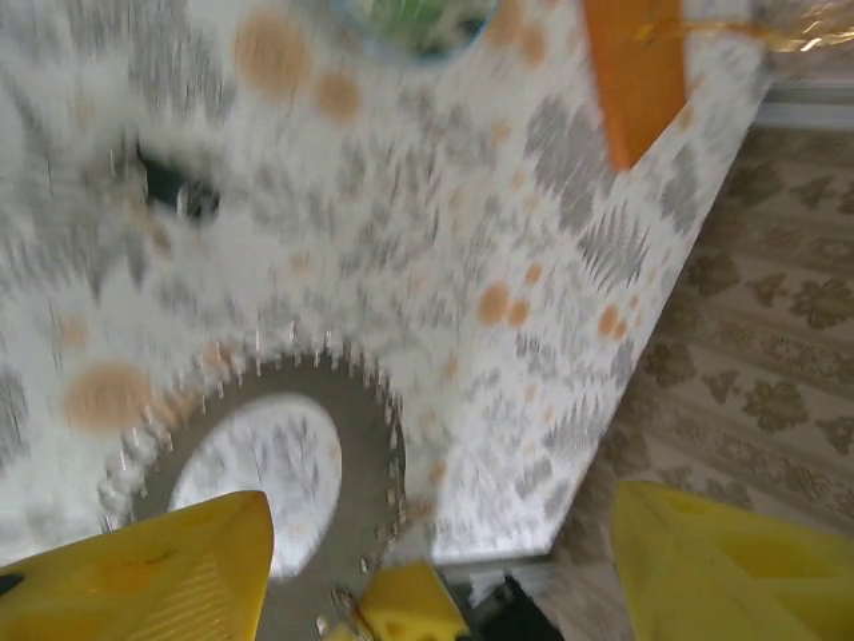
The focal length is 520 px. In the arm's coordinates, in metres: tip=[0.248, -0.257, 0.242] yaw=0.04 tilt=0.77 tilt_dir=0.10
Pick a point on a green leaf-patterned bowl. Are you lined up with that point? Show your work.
Green leaf-patterned bowl: at (416, 30)
Spot straight below the gripper: (107, 261)
Offset right in the picture ≈ 0.163 m
Offset up in the picture ≈ 0.102 m
Picture right, in the arm's axes = (cos(yaw), sin(yaw)) = (cos(0.04), sin(0.04)) = (0.999, 0.040)
Picture up, in the arm's axes = (-sin(yaw), cos(yaw)) = (-0.040, 0.999)
Move = offset right × picture right + offset up × picture up = 0.163 × (0.999, 0.040) + 0.102 × (-0.040, 0.999) = (0.159, 0.108) m
Target = tip + move = (0.248, -0.257) + (0.159, 0.108) = (0.407, -0.149) m
Distance to move = √(0.159² + 0.108²) = 0.192 m
Lined up (within 0.02 m)? 0.192 ≥ 0.02, so no
